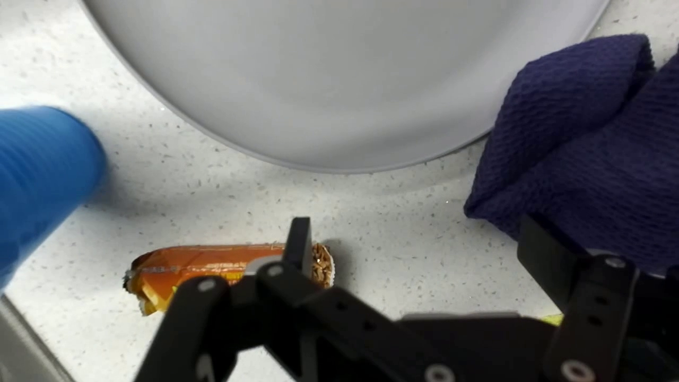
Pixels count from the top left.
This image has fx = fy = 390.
1. Can you measure the table at pixel (408, 223) to the navy cloth at pixel (594, 159)?
about 11 centimetres
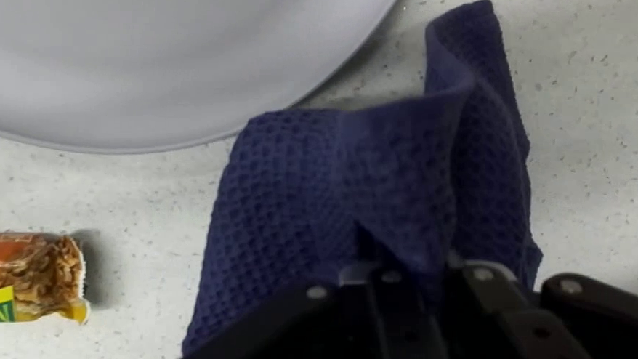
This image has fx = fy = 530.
2. Can you measure point (78, 203) to the dark purple-blue waffle-weave cloth at pixel (364, 182)?
about 19 centimetres
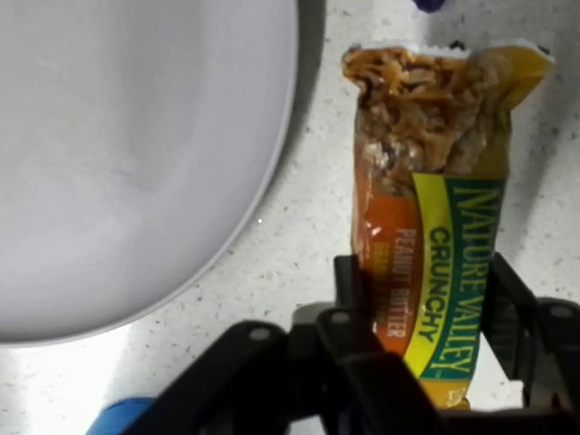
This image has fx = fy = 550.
3. Can you measure the Nature Valley bar at pixel (435, 213) to the grey plate at pixel (60, 154)?
about 15 centimetres
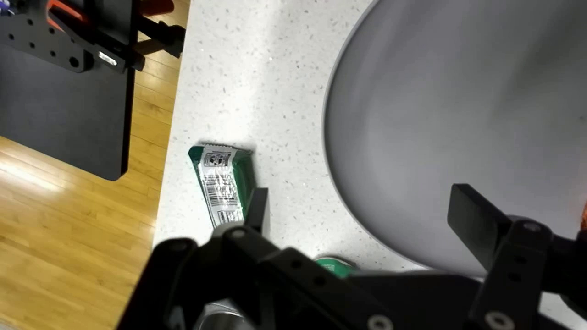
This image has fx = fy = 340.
4. Can you measure the green wrapped bar at pixel (219, 183) to point (266, 252)?
about 20 centimetres
